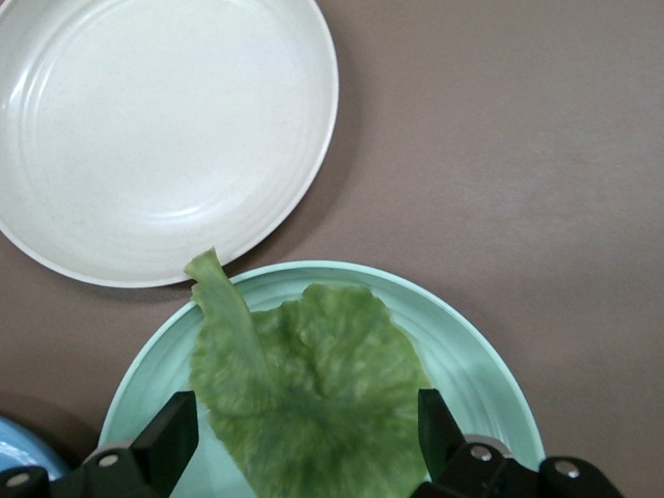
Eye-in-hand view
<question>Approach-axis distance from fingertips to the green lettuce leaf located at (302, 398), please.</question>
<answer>2.7 cm</answer>
